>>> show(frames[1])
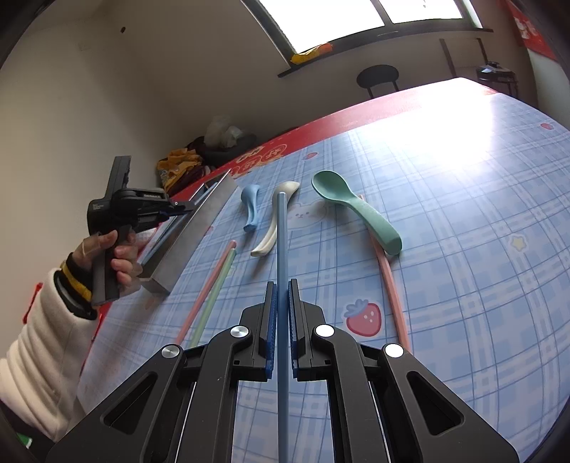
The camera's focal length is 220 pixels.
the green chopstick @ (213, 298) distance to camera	22 centimetres
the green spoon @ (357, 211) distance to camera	18 centimetres
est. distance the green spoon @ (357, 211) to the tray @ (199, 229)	27 centimetres
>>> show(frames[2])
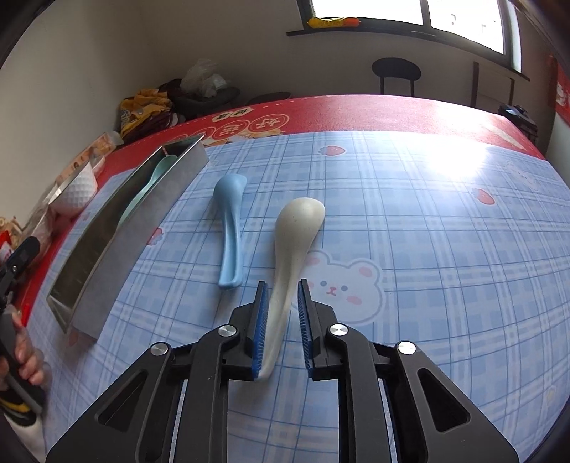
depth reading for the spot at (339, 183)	20 centimetres
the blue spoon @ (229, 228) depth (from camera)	18 centimetres
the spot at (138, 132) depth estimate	63 centimetres
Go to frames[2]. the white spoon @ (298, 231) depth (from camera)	15 centimetres
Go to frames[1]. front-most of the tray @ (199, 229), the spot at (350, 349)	the spot at (350, 349)
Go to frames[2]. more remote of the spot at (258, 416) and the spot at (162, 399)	the spot at (258, 416)
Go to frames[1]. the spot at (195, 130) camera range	132 centimetres
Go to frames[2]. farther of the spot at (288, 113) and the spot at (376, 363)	the spot at (288, 113)
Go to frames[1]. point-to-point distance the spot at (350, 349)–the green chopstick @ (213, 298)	19 centimetres
